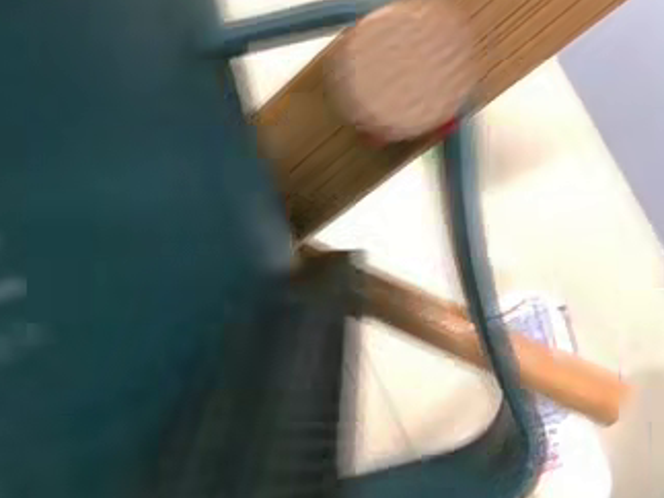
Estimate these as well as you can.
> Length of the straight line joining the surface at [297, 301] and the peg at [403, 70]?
3.3cm
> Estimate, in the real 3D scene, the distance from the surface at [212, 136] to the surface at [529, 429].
5.9cm
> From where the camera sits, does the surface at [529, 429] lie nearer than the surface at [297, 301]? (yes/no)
no
